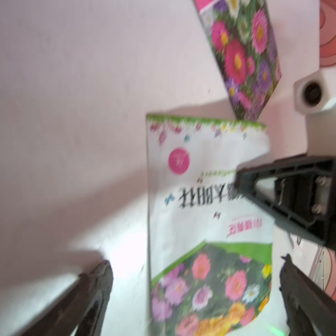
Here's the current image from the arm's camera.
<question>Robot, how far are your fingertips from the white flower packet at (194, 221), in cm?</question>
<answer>Roughly 3.8 centimetres.</answer>
